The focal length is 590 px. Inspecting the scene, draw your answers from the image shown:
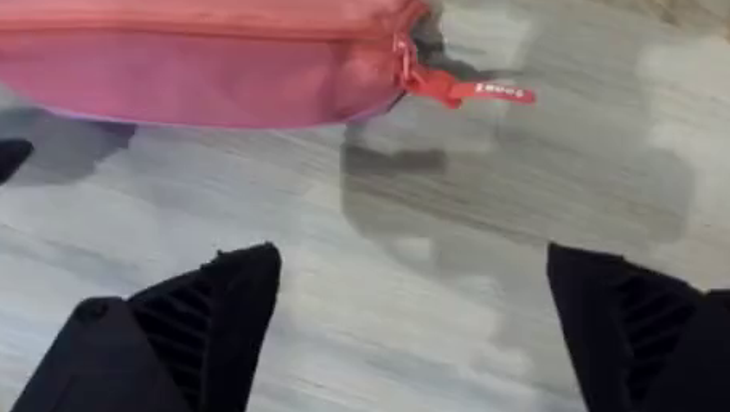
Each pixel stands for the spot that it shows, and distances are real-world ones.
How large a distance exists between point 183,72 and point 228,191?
0.106 metres

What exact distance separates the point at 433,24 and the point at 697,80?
0.142 meters

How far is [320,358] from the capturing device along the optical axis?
0.385 meters

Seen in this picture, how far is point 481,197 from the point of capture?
0.335 m

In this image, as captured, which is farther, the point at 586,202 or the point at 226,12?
the point at 586,202

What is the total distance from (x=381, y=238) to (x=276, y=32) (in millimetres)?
147

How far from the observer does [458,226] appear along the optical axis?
0.343 metres

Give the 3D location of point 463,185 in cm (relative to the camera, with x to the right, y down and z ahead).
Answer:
(5.7, -1.2, 33.5)

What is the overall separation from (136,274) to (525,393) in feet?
0.862

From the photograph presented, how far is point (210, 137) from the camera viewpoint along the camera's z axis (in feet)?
1.163

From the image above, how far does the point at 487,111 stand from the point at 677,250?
13.6cm

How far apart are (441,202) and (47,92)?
0.207 m

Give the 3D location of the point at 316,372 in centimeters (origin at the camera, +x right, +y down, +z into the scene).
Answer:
(-3.2, 11.0, 38.8)

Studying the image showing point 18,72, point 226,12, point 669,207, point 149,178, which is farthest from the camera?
point 149,178

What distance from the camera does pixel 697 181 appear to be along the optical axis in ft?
1.021

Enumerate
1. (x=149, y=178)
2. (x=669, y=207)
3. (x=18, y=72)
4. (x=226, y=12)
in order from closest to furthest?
(x=226, y=12) < (x=18, y=72) < (x=669, y=207) < (x=149, y=178)

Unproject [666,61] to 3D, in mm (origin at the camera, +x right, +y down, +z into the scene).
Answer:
(158, -76, 297)

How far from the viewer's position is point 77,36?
0.851ft

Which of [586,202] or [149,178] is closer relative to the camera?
[586,202]

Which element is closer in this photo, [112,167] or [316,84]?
[316,84]

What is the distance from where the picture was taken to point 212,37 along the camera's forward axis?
0.252m

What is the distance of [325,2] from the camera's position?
9.99 inches

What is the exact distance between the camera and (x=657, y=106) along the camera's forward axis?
304 millimetres
